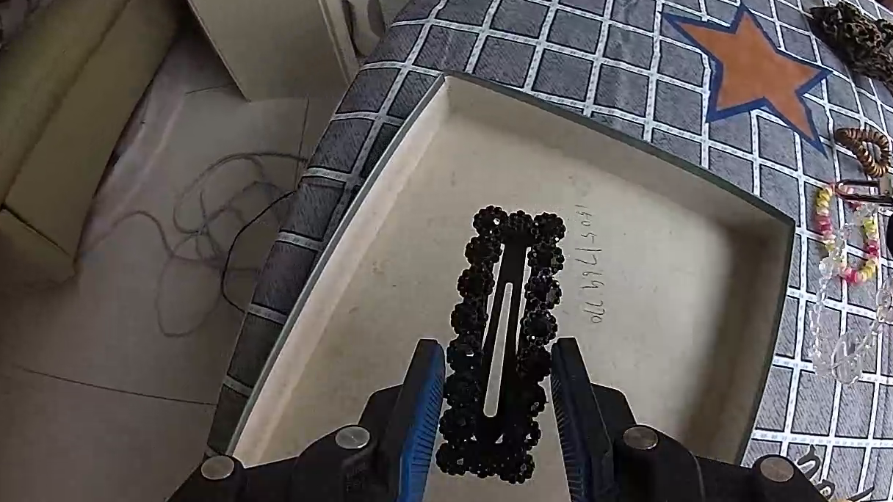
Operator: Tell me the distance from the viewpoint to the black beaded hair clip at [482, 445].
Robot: Somewhere near 0.12 metres.
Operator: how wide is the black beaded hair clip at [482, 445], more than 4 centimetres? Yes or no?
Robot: no
